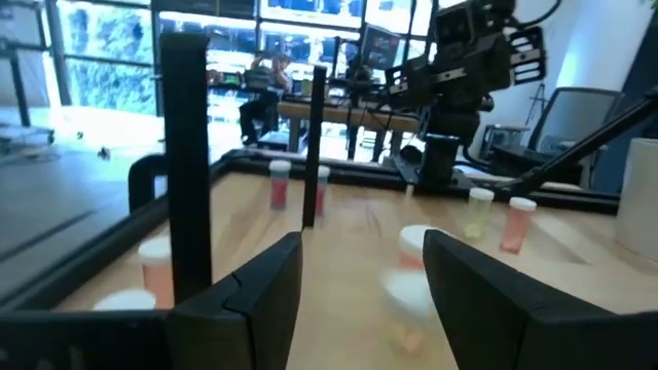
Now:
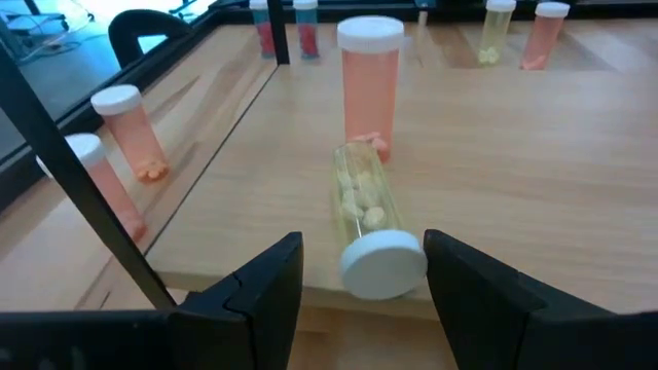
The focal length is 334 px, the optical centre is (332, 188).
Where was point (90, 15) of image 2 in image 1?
[80, 134]
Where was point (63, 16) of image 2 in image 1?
[52, 132]
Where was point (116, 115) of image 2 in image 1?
[156, 267]
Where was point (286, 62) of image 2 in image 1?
[310, 225]
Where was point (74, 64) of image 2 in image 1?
[46, 174]
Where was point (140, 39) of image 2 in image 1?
[156, 178]
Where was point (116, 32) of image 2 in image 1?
[136, 170]
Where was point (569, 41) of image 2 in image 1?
[531, 224]
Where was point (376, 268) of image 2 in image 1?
out of view
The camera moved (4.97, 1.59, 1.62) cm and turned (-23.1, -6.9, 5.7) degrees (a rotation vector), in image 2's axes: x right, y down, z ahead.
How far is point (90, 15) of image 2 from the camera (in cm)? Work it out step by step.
Match in image 1: (80, 134)
Lens distortion: small
Corrected for the turn = (80, 134) rotated by (23.1, 6.9, -5.7) degrees = (98, 16)
Shift in x = 98 - 90 = 8 px, too small to triangulate
Depth ≈ 289.7 cm
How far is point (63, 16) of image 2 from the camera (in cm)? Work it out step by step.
Match in image 1: (52, 132)
Lens distortion: small
Corrected for the turn = (52, 132) rotated by (23.1, 6.9, -5.7) degrees = (71, 18)
Shift in x = 71 - 63 = 8 px, too small to triangulate
Depth ≈ 270.9 cm
